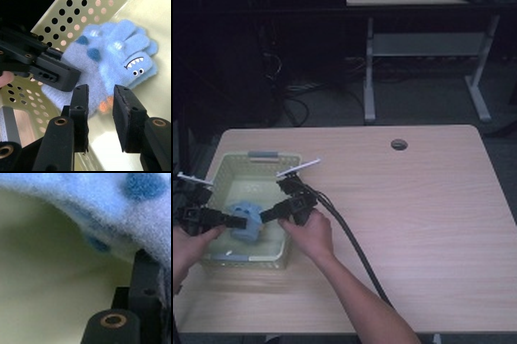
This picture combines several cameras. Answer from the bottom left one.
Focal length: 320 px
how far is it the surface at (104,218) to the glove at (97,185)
0.009 m.

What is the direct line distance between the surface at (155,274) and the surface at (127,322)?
0.017 m.

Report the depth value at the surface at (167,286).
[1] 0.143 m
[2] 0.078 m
[2] 0.078 m

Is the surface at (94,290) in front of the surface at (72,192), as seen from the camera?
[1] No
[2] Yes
[1] No

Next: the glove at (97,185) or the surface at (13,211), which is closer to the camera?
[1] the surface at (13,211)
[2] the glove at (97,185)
[2] the glove at (97,185)

